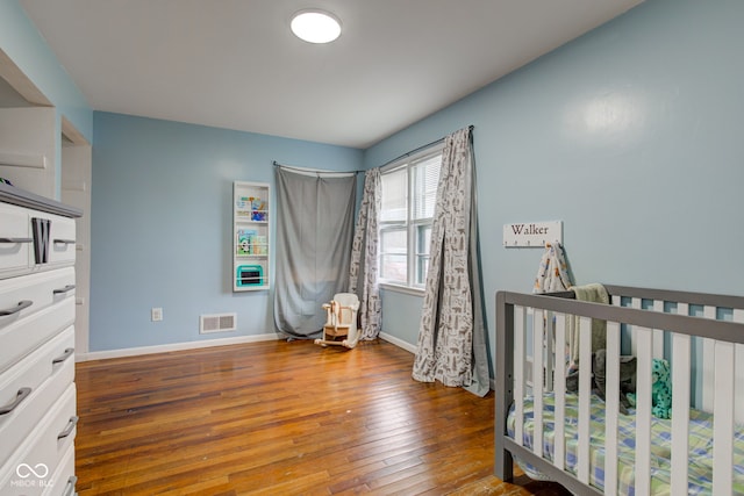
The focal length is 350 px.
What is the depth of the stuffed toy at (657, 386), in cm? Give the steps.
Edges: (655, 358), (655, 417)
True size ~ 26.1 cm
Size in the image = 417 - 358 = 59 px
Distance = focal length * true size / size in the image = 350 * 26.1 / 59 = 154.8 cm
